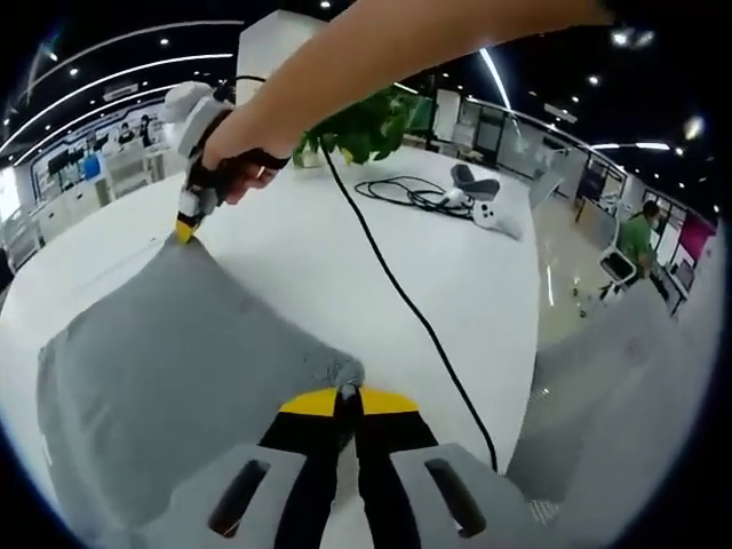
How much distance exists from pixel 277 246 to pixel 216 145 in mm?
189

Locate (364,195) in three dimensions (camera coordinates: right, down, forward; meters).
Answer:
(0.012, -0.201, 0.553)

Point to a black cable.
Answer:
(415, 309)

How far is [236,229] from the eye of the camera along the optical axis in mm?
377

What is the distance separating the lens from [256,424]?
14.2 cm

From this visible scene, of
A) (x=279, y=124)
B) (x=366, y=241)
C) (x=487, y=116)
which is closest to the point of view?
(x=279, y=124)

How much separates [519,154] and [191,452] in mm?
7004

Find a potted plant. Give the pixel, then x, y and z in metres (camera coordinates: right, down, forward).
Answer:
[359,126], at (0.002, -0.383, 0.521)

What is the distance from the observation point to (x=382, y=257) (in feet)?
1.128

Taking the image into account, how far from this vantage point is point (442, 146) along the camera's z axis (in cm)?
280.2

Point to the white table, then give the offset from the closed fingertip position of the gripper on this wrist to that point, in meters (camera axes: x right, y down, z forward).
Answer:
[343,264], offset (-0.018, -0.070, 0.199)

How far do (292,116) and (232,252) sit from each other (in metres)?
0.235

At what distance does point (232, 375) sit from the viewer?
166 mm

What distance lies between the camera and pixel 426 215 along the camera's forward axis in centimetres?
49.8

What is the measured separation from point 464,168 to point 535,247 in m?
0.371

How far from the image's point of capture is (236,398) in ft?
0.501

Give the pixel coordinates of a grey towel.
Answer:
(160, 366)

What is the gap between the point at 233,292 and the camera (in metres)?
0.245

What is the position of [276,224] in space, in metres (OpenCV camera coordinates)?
(-0.144, -0.095, 0.398)

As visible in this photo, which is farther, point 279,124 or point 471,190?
point 471,190
